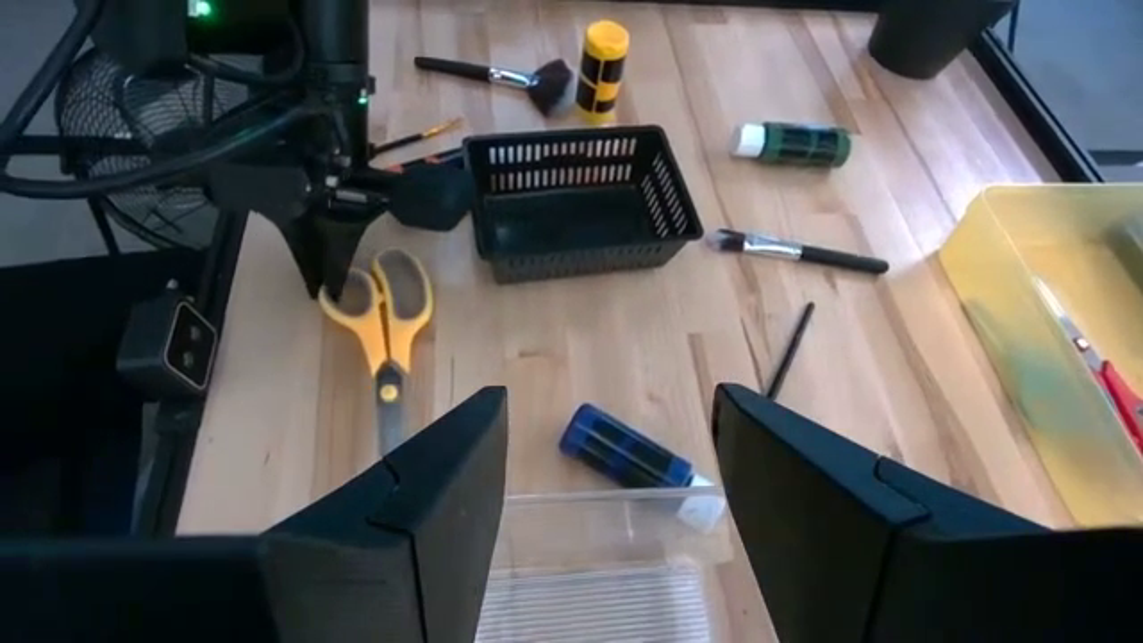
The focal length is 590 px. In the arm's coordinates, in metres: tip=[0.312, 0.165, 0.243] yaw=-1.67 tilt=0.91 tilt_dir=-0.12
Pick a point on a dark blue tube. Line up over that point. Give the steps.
Dark blue tube: at (624, 445)
Spot straight below the gripper: (573, 591)
Error right in the picture ≈ 0.028 m
Error up in the picture ≈ 0.075 m
Picture right, in the arm's axes = (cos(yaw), sin(yaw)) = (cos(-1.67), sin(-1.67)) = (-0.099, -0.995)
Picture up, in the arm's axes = (-sin(yaw), cos(yaw)) = (0.995, -0.099)
Move = error right · picture right + error up · picture up = 0.028 · (-0.099, -0.995) + 0.075 · (0.995, -0.099) = (0.072, -0.035) m
Goal = tip + move = (0.312, 0.165) + (0.072, -0.035) = (0.384, 0.130) m
Length of the move = √(0.072² + (-0.035)²) = 0.080 m
Lined up already (within 0.02 m)? 0.080 ≥ 0.02, so no
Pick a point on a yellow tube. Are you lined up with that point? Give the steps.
Yellow tube: at (604, 65)
Spot straight below the gripper: (573, 591)
Error right in the picture ≈ 0.018 m
Error up in the picture ≈ 0.350 m
Picture right, in the arm's axes = (cos(yaw), sin(yaw)) = (cos(-1.67), sin(-1.67)) = (-0.099, -0.995)
Picture up, in the arm's axes = (-sin(yaw), cos(yaw)) = (0.995, -0.099)
Move = error right · picture right + error up · picture up = 0.018 · (-0.099, -0.995) + 0.350 · (0.995, -0.099) = (0.346, -0.053) m
Goal = tip + move = (0.312, 0.165) + (0.346, -0.053) = (0.658, 0.112) m
Length of the move = √(0.346² + (-0.053)²) = 0.350 m
Lined up (within 0.02 m)? 0.350 ≥ 0.02, so no
